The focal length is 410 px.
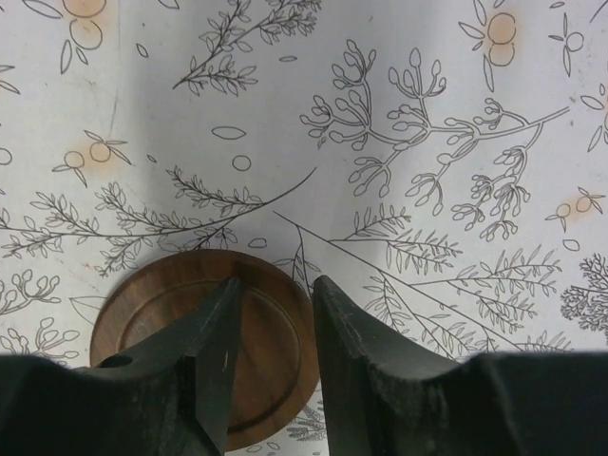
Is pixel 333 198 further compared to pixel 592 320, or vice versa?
pixel 592 320

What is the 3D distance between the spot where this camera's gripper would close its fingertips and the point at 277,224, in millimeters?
22

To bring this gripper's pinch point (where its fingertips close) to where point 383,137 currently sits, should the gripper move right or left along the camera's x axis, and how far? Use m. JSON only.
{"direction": "right", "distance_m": 0.039}

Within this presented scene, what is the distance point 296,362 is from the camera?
16.3 cm

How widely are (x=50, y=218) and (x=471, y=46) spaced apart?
0.159m

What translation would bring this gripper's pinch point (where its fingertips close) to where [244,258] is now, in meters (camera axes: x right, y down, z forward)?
(-0.012, -0.009, 0.002)

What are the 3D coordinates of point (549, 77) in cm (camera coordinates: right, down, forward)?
(9.0, -5.5, 15.6)

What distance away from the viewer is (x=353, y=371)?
70mm

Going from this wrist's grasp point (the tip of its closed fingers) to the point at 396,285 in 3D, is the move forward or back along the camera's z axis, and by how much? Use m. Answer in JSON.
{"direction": "forward", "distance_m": 0.021}

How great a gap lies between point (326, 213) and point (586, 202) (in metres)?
0.110

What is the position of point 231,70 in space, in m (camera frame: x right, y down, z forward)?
(-0.024, -0.052, 0.135)

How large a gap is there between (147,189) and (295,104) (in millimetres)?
59

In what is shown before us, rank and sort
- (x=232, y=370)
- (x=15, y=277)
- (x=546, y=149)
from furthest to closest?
(x=546, y=149), (x=15, y=277), (x=232, y=370)

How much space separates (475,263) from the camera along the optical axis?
17.3cm

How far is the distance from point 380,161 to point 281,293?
0.061 meters

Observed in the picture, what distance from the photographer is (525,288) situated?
182 millimetres

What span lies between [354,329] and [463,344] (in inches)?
4.42

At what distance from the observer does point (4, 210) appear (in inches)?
5.23

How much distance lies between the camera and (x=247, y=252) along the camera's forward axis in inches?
6.03

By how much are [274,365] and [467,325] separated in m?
0.086

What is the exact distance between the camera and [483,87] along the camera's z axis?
0.153 metres

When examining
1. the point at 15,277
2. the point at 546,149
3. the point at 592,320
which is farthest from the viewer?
the point at 592,320

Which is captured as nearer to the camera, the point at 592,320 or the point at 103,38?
the point at 103,38

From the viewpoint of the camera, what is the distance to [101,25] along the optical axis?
0.123 meters

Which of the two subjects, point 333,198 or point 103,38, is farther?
point 333,198

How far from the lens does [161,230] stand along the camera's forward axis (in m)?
0.145

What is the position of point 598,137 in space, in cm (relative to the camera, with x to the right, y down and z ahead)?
(11.5, -3.5, 16.7)
